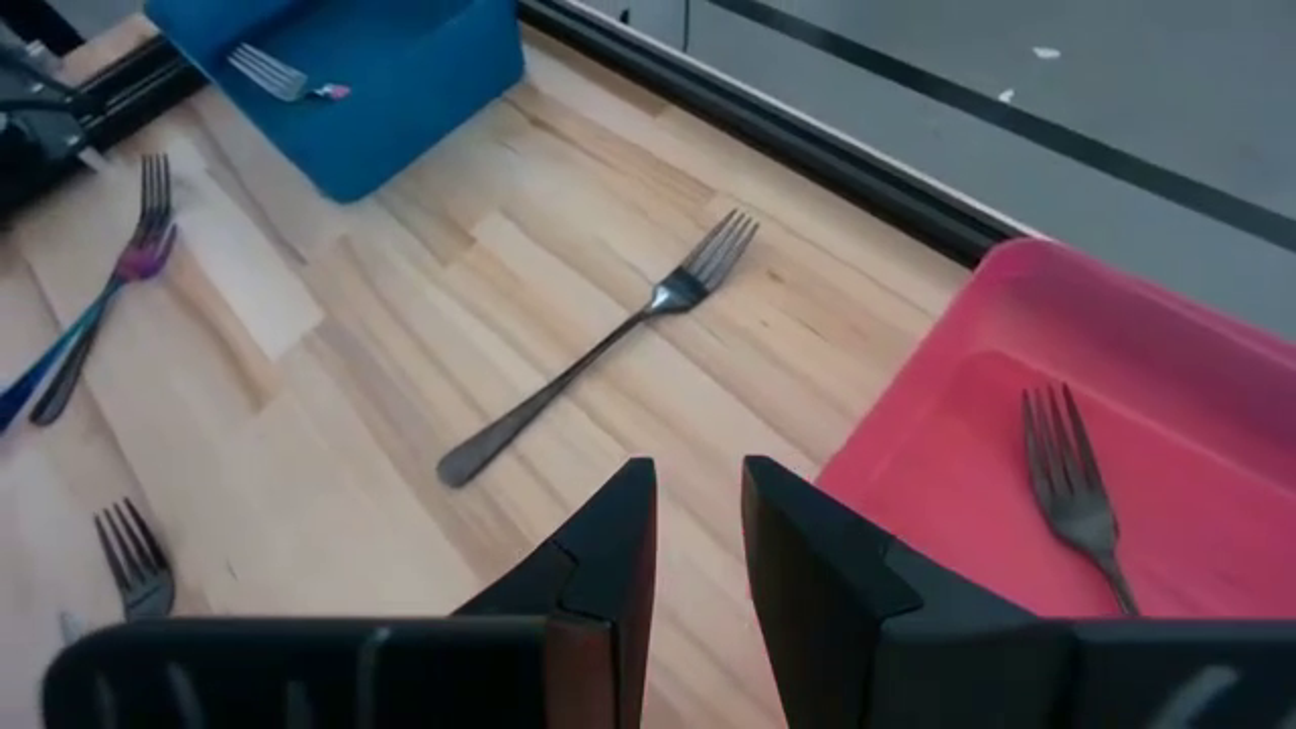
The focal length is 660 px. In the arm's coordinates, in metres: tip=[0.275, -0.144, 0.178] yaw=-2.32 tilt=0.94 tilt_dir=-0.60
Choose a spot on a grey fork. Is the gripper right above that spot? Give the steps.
Grey fork: at (1068, 487)
Where the gripper would land: (762, 656)
Gap right in the picture ~ 0.129 m
Gap up in the picture ~ 0.060 m
Picture right, in the arm's axes = (cos(yaw), sin(yaw)) = (cos(-2.32), sin(-2.32)) = (-0.681, -0.732)
Picture up, in the arm's axes = (-sin(yaw), cos(yaw)) = (0.732, -0.681)
Move = gap right * picture right + gap up * picture up = 0.129 * (-0.681, -0.732) + 0.060 * (0.732, -0.681) = (-0.044, -0.135) m
Target = tip + move = (0.275, -0.144) + (-0.044, -0.135) = (0.231, -0.279) m
Distance to move = sqrt((-0.044)**2 + (-0.135)**2) = 0.142 m
Lined up (within 0.02 m)? 0.142 >= 0.02, so no
